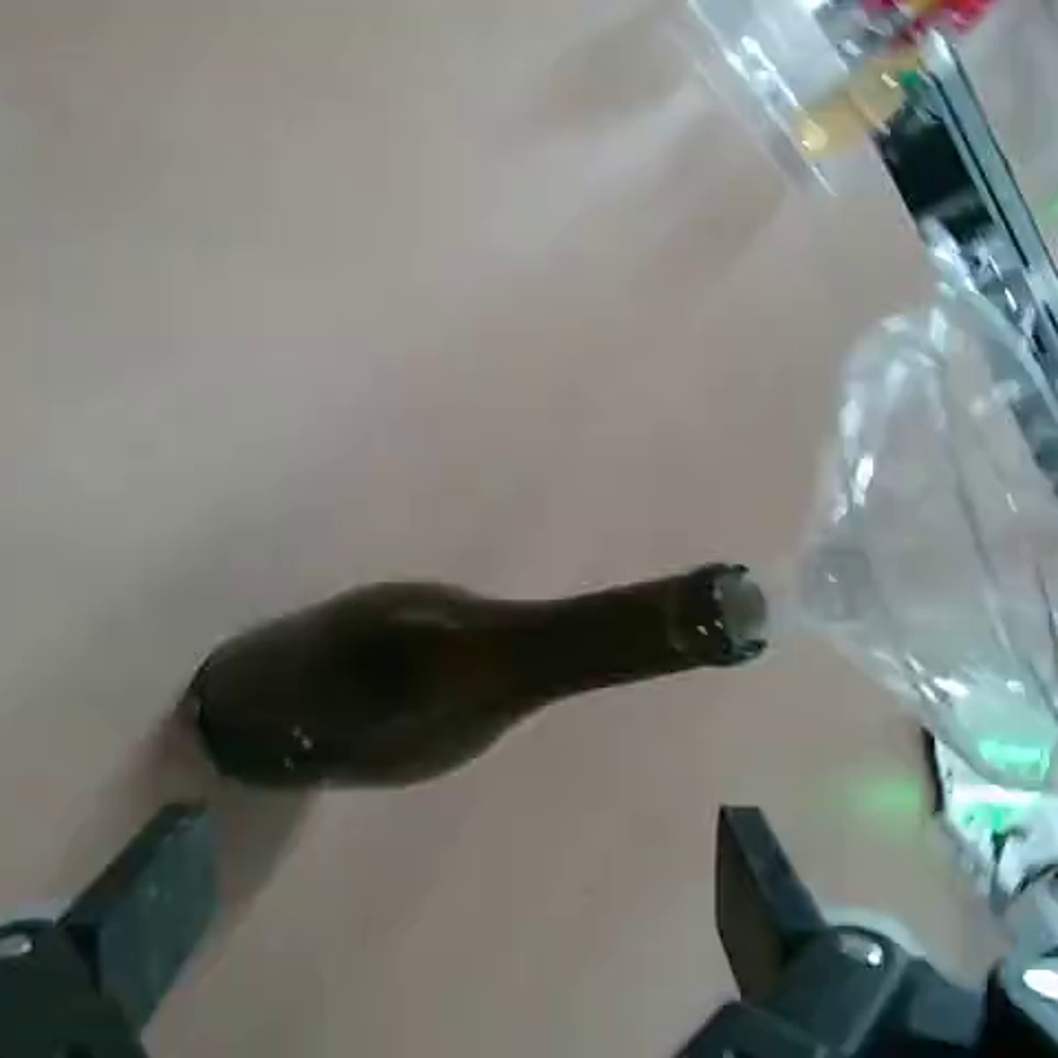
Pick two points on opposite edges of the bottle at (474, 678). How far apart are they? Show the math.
Real size ≈ 6.3 cm
Opposite edges: (469, 590), (479, 755)
Size in pixels = √((479 - 469)² + (755 - 590)²) = 165 px
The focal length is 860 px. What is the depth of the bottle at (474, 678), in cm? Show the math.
Distance from the camera = focal length × real size / size in pixels = 860 × 6.3 / 165 = 32.8 cm
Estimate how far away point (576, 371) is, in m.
0.670
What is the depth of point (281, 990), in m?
0.415
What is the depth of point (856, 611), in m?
0.219
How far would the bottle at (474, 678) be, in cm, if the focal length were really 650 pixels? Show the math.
Distance from the camera = focal length × real size / size in pixels = 650 × 6.3 / 165 = 24.8 cm
